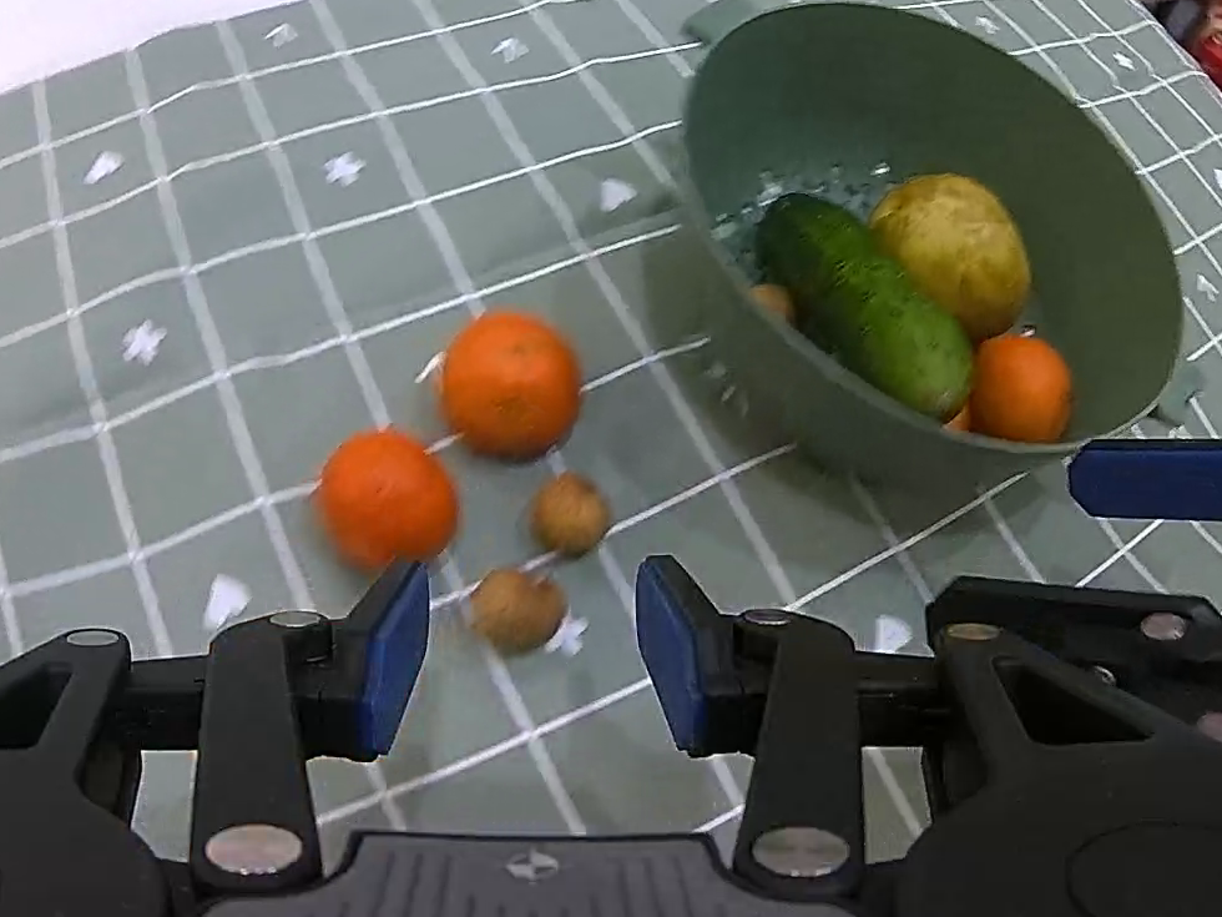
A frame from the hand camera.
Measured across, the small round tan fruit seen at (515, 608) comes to 2.6 centimeters.
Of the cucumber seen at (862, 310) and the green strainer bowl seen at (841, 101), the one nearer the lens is the cucumber.
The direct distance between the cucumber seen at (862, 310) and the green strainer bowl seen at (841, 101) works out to 13.9 centimeters.
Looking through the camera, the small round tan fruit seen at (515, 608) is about 25.9 centimeters away.
